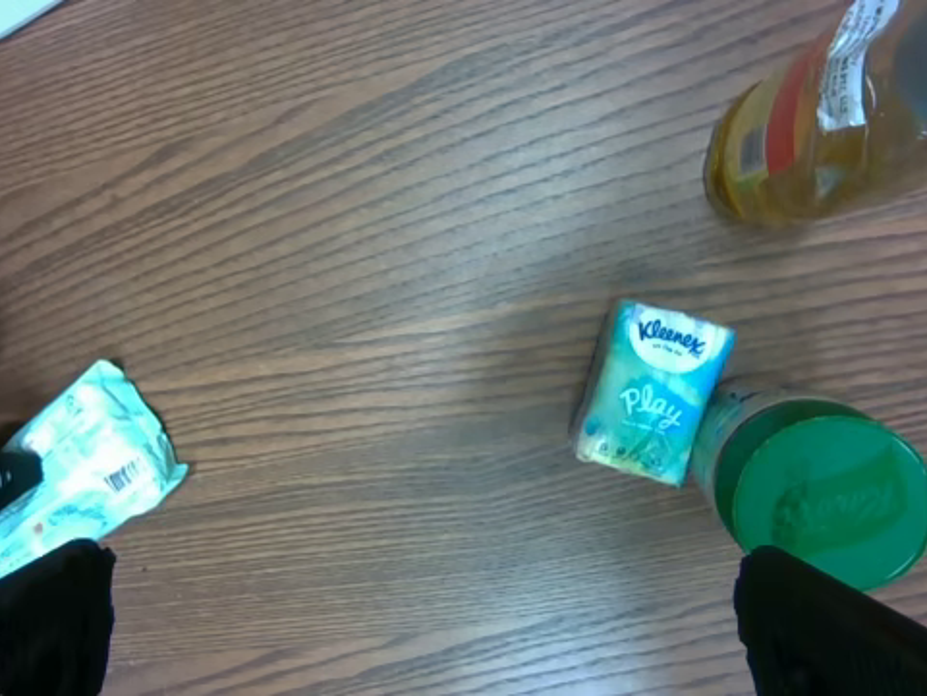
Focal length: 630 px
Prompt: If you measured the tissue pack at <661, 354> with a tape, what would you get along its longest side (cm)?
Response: Approximately 7.3cm.

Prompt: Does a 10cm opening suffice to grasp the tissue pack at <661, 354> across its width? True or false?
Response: true

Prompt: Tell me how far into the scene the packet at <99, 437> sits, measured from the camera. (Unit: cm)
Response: 33.5cm or so.

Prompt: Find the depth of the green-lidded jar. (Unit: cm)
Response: Depth: 21.4cm.

